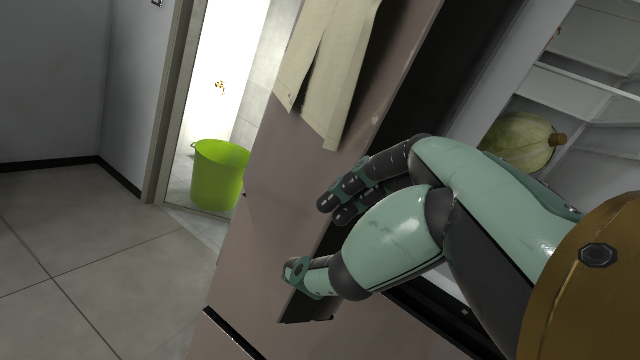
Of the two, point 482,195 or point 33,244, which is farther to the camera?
point 33,244

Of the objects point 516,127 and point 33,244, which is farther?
point 33,244

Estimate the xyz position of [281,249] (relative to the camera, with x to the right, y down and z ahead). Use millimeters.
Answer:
(-44, 79, 302)

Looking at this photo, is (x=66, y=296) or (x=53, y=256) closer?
(x=66, y=296)

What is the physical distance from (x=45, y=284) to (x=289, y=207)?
61.45 inches

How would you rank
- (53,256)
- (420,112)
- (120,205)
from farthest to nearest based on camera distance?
(120,205)
(53,256)
(420,112)

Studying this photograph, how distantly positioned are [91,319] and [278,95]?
140.7 cm

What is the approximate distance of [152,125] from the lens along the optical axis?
170.1 centimetres

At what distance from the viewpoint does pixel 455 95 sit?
0.688 ft

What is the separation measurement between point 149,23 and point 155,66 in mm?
238

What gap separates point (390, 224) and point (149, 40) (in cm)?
200.6

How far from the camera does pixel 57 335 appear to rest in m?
1.053

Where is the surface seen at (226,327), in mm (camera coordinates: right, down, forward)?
(-222, 350, 626)

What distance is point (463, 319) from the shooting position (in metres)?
0.456

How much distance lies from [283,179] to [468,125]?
0.697 feet

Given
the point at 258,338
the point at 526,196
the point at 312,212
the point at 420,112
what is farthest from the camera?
the point at 258,338

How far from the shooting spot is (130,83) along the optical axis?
1.720 meters

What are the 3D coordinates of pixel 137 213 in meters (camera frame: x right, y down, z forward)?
(-1.231, 0.226, 1.779)

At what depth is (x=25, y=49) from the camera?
144.5 cm

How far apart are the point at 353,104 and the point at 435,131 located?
7.3 centimetres

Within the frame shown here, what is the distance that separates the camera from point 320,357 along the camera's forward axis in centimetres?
50.5

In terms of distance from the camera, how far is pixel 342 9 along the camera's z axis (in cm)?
24.9

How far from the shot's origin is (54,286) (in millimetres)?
1200
